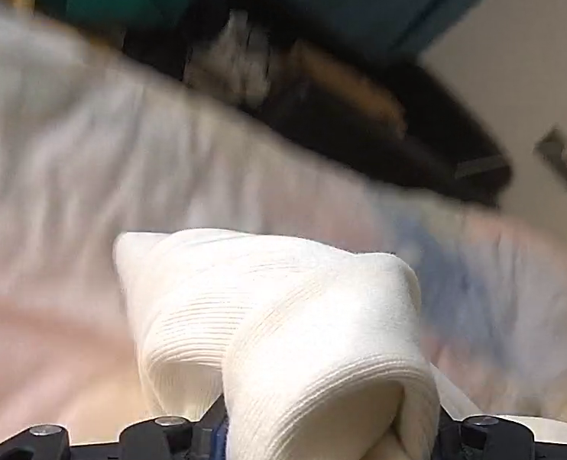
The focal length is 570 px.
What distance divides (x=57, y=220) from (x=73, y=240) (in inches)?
0.68

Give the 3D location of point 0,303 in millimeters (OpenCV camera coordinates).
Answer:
(-155, 38, 284)

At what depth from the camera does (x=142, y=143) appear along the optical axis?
461 mm

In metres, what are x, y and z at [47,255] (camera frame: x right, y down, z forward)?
(-0.143, 0.014, 0.326)

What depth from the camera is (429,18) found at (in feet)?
4.698

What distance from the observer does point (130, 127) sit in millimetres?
463

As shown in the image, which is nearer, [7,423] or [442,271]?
[7,423]

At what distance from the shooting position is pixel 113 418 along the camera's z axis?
0.286 metres

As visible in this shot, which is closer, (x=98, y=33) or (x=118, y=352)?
(x=118, y=352)

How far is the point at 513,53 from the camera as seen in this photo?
133.2 centimetres

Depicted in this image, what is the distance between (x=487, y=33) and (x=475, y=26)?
5.1 centimetres

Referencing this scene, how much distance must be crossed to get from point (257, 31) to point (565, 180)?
0.786 m

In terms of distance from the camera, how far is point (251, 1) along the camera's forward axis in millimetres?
1263

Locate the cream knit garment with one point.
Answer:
(293, 337)

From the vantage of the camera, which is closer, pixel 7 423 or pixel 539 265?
pixel 7 423

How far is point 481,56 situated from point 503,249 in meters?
0.842

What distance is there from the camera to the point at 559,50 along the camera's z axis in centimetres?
124.7

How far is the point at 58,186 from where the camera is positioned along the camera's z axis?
0.366m
